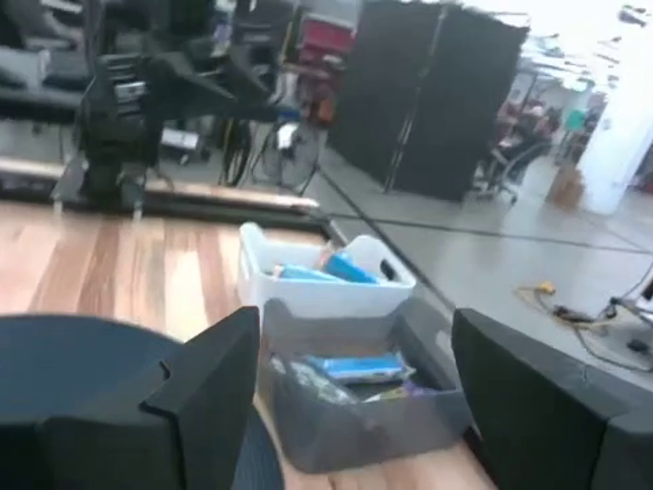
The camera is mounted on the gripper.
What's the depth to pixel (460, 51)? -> Looks like 3.71 m.
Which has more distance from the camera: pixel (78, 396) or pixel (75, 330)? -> It would be pixel (75, 330).
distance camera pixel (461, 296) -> It's 2.76 m away.
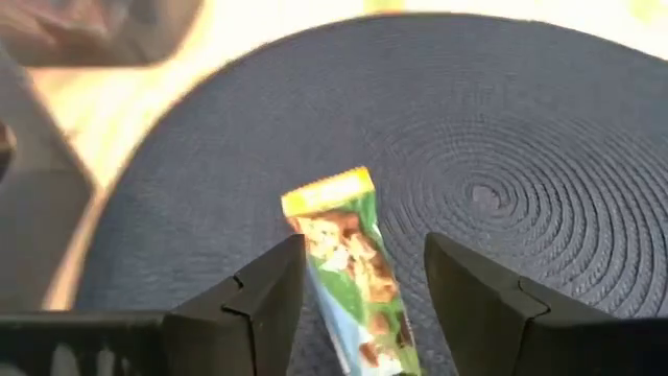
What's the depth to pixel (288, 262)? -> Looks like 0.08 m.
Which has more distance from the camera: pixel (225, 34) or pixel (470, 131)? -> It would be pixel (225, 34).
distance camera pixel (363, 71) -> It's 0.25 m away.
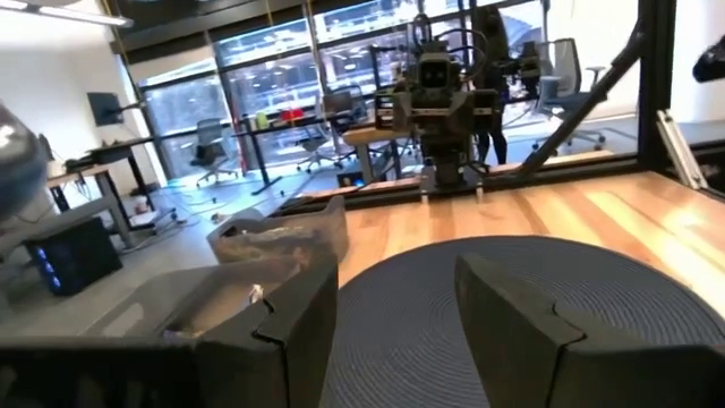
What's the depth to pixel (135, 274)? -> Looks like 2.91 m.
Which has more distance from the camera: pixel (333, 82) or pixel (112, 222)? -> It would be pixel (333, 82).
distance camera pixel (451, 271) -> It's 0.48 m away.
